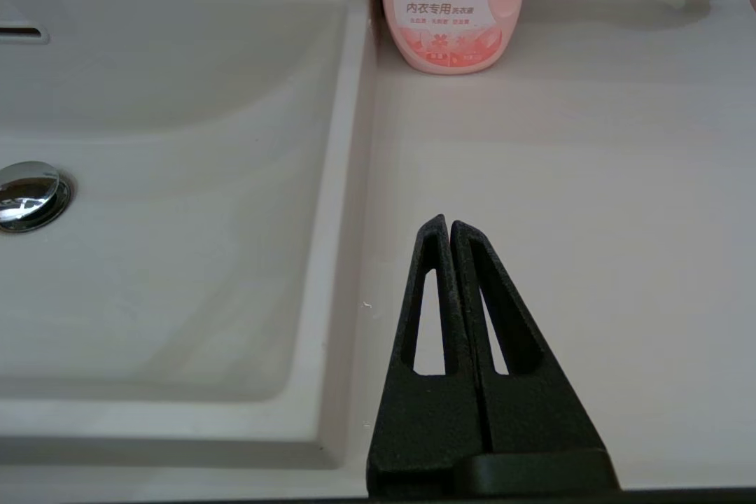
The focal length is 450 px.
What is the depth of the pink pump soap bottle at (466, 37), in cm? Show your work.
True size ≈ 9.5 cm
Edges: (393, 37), (510, 37)
Size in the image = 510 − 393 = 117 px
Depth = focal length × true size ÷ size in the image = 450 × 9.5 ÷ 117 = 36.5 cm
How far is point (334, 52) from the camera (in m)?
0.352
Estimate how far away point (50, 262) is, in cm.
36.5
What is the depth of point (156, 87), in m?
0.401
